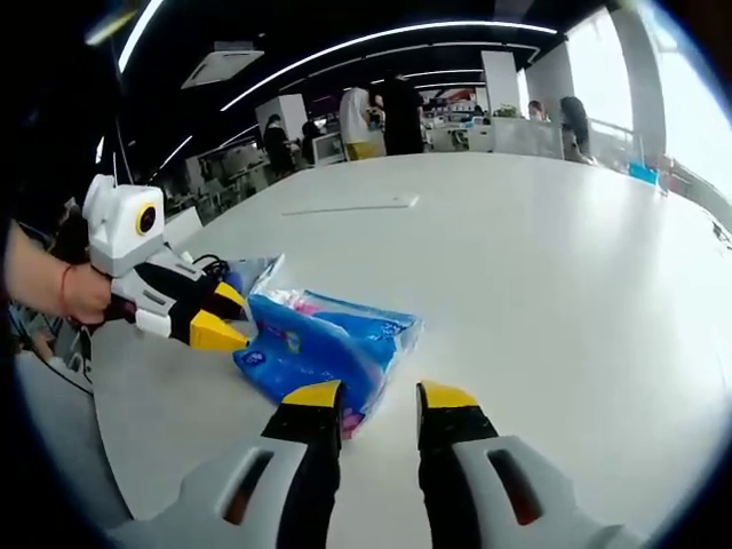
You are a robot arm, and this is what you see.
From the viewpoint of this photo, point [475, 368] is 14.5 cm away.
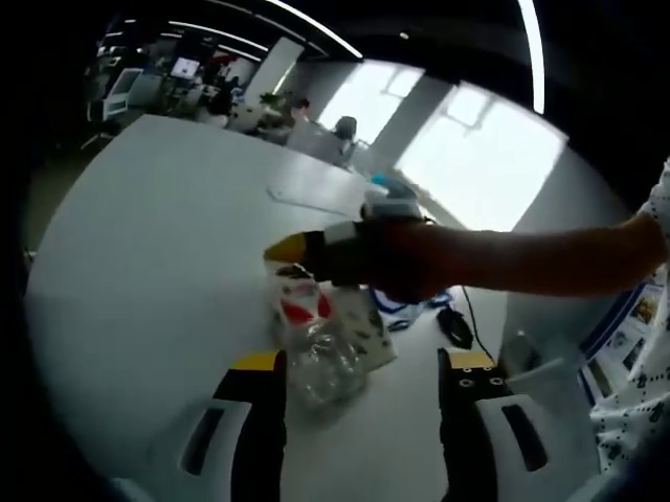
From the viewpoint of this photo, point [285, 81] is 384.8 cm away.
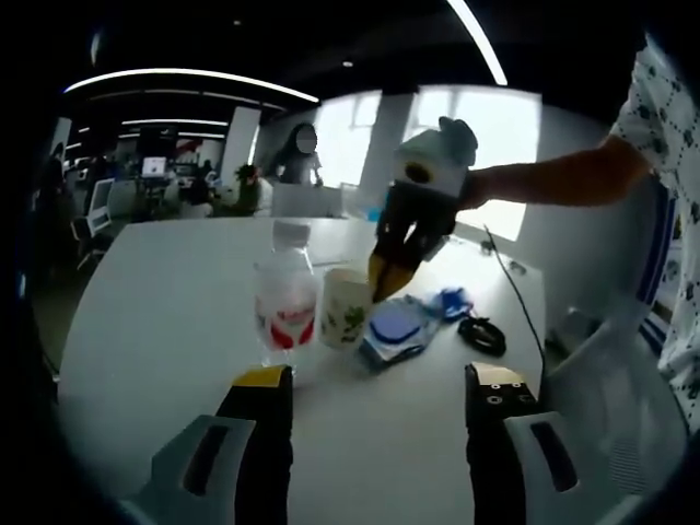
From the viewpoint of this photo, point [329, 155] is 366.8 cm away.
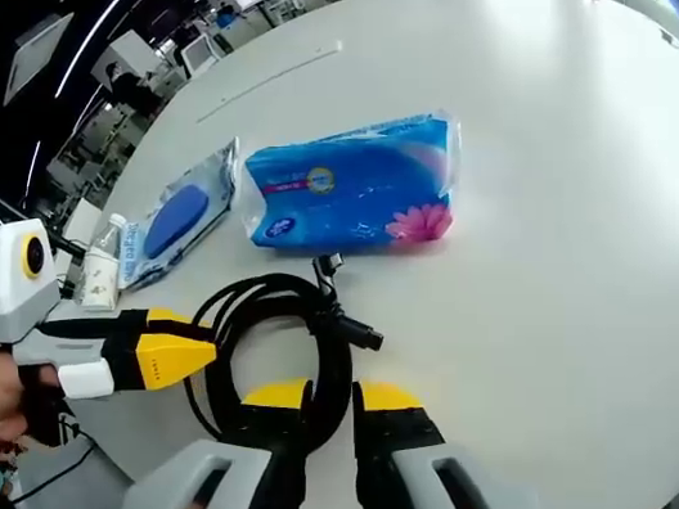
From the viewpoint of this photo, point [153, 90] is 238.5 cm away.
